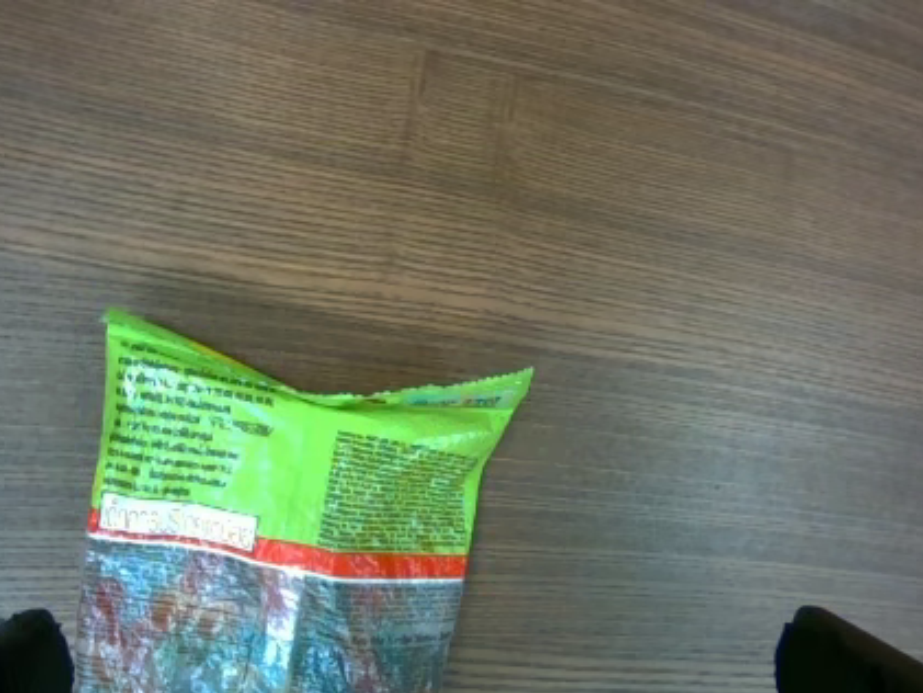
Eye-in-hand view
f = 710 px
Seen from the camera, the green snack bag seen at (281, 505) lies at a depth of 23 centimeters.
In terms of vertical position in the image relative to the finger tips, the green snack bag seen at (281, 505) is further up.
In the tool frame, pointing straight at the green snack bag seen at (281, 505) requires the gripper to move down.
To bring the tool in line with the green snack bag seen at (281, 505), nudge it left.
